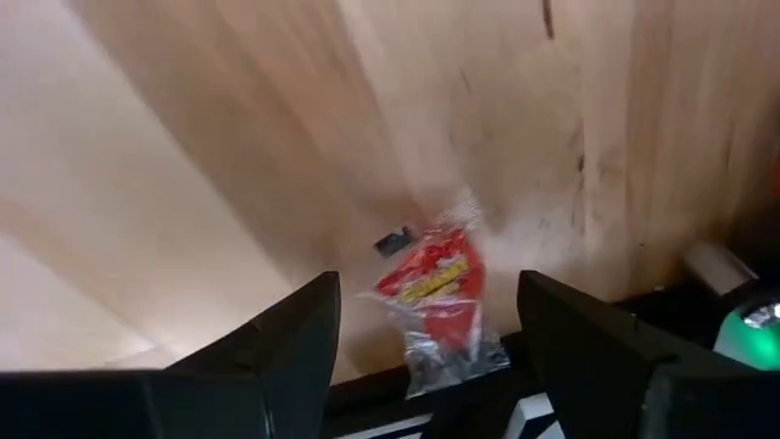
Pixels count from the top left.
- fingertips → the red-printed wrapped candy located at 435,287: 1 cm
